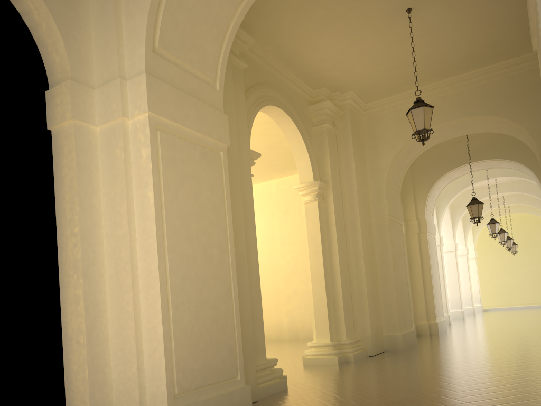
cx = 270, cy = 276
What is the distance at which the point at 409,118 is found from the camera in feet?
27.5

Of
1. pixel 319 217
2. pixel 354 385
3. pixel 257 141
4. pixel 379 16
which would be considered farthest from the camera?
pixel 257 141

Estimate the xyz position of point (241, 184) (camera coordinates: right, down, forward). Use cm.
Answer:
(-49, -155, 775)

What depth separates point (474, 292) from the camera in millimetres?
30662

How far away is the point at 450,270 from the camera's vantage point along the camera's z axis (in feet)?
79.4

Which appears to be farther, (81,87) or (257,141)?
(257,141)

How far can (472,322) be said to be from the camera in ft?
67.4

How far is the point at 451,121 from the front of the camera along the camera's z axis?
11502mm

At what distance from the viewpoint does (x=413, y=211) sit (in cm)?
1621

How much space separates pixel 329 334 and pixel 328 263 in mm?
1717

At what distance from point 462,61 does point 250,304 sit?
7.67 metres

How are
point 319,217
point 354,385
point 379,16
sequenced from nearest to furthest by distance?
point 354,385 < point 379,16 < point 319,217

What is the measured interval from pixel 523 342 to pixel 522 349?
1470 mm

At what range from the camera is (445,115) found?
37.8 ft

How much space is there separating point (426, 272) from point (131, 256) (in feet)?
42.9

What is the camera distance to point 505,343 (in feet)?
38.2

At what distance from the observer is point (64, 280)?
16.5 ft

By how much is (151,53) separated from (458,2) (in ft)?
20.5

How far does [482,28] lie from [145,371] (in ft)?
30.3

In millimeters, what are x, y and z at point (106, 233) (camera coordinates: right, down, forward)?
(-1817, -481, 5123)

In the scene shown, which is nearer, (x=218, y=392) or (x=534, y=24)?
(x=534, y=24)

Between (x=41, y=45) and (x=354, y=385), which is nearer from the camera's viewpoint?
(x=41, y=45)

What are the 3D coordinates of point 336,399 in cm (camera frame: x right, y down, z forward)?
(94, 176, 663)
